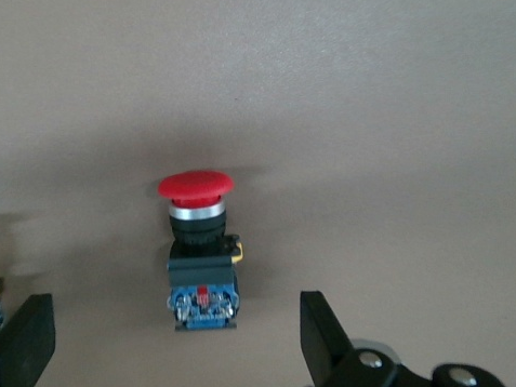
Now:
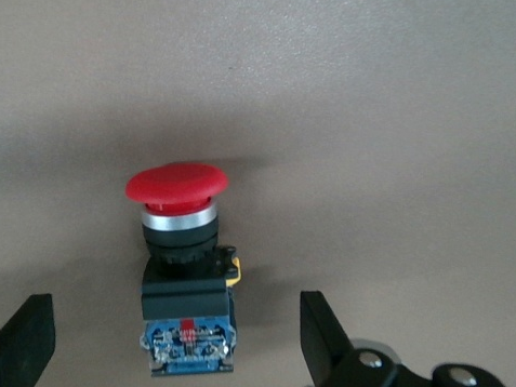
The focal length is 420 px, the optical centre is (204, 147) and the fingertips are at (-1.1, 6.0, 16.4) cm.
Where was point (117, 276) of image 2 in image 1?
[150, 253]
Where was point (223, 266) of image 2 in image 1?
[229, 248]
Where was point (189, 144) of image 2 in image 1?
[204, 156]
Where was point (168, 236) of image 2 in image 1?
[188, 223]
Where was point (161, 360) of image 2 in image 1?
[182, 318]
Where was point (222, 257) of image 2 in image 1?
[228, 242]
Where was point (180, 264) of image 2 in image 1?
[197, 245]
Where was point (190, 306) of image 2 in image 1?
[204, 277]
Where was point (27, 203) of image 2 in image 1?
[79, 200]
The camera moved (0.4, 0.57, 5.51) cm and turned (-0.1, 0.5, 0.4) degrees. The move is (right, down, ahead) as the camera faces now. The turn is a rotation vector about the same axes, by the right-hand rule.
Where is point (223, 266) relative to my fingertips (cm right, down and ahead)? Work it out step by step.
Same point in image 1: (229, 248)
Lens distortion: small
Without the rotation = (229, 248) rotated by (0.1, -0.5, -0.4) degrees = (226, 247)
Parallax in y = 247 - 266 = -19 px
Pixels from centre = 247 - 147 = 100 px
Depth = (focal length · move down - pixels from centre · move ahead) / parallax = (420 · 0.57 - 100 · 5.51) / (-19) = (239.4 - 551) / (-19) = -311.6 / (-19) = 16.4 cm
Right of the camera = (x - centre x) · depth / focal length = (223 - 204) · 16.4 / 420 = 0.7 cm
Down from the camera = (y - centre y) · depth / focal length = (266 - 147) · 16.4 / 420 = 4.6 cm
From the fingertips = (right, down, depth) - fingertips = (0.7, 4.6, 16.4) - (-1.1, 6.0, 16.4) = (1.8, -1.4, 0.0) cm
Between the fingers? maybe
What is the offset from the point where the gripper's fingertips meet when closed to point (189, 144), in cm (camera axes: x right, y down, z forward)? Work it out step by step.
Same point in image 1: (204, 156)
Lens distortion: small
Without the rotation = (204, 156) rotated by (0.1, -0.5, -0.4) degrees = (200, 155)
Parallax in x = 200 - 189 = 11 px
Pixels from centre = 200 - 204 = -4 px
Depth = (focal length · move right - pixels from centre · move ahead) / parallax = (420 · 0.4 - (-4) · 5.51) / 11 = (168 - (-22.04)) / 11 = 190.04 / 11 = 17.3 cm
Right of the camera = (x - centre x) · depth / focal length = (189 - 204) · 17.3 / 420 = -0.6 cm
Down from the camera = (y - centre y) · depth / focal length = (144 - 147) · 17.3 / 420 = -0.1 cm
From the fingertips = (right, down, depth) - fingertips = (-0.6, -0.1, 17.3) - (-1.1, 6.0, 16.4) = (0.5, -6.1, 0.9) cm
Between the fingers? no
